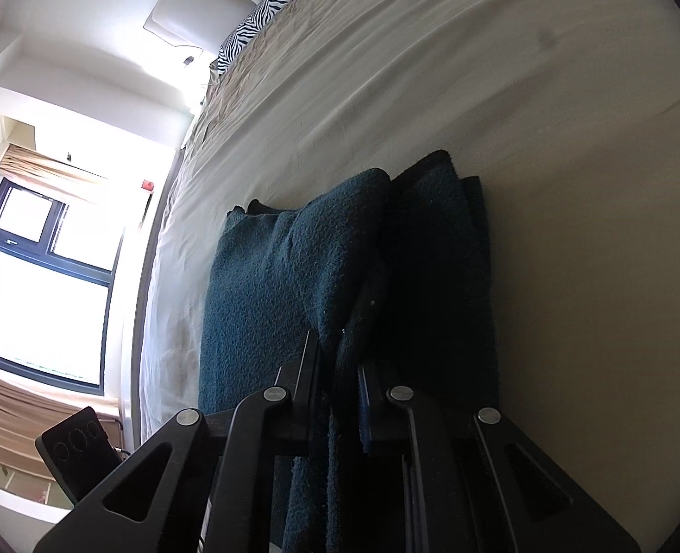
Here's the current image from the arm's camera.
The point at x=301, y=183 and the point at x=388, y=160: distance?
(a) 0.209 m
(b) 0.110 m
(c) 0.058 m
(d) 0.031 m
b
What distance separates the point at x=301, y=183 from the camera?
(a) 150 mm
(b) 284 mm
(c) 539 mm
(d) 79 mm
b
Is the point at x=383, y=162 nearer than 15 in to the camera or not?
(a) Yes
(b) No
a
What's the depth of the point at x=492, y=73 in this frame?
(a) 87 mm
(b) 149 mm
b
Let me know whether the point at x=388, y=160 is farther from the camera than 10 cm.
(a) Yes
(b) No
a
